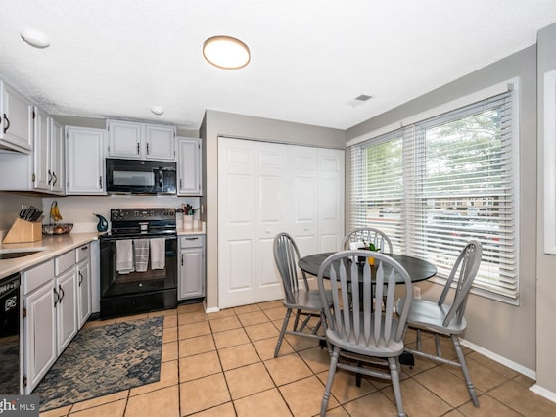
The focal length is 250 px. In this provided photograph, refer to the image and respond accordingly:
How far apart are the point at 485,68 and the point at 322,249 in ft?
8.60

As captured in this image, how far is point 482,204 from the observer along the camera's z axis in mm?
2096

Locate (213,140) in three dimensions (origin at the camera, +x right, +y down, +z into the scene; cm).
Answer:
(-76, -81, 306)

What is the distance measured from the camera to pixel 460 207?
2250mm

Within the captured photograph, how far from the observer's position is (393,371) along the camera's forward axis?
1411 millimetres

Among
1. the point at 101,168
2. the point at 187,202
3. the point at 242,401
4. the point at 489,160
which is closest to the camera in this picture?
the point at 242,401

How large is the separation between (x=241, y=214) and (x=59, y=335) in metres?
1.96

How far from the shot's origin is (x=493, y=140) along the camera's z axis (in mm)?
2026

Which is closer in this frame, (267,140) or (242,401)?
(242,401)

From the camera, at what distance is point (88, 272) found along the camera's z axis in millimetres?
2842

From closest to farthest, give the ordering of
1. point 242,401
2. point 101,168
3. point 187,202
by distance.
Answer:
point 242,401
point 101,168
point 187,202

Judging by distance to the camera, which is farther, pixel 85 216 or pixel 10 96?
pixel 85 216

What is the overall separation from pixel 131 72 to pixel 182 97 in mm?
547

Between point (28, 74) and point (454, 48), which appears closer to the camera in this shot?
point (454, 48)

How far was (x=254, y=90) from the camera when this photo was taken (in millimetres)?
2531

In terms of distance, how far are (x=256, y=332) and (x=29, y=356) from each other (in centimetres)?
168

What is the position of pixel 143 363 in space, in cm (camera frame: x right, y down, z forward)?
(-109, 126, 209)

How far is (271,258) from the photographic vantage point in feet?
11.1

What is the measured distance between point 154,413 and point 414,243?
2.65 meters

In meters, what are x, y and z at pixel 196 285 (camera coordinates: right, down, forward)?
(-1.04, 0.99, 3.30)

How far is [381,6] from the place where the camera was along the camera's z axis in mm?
1457

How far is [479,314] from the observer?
6.98ft

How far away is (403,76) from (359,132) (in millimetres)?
1280
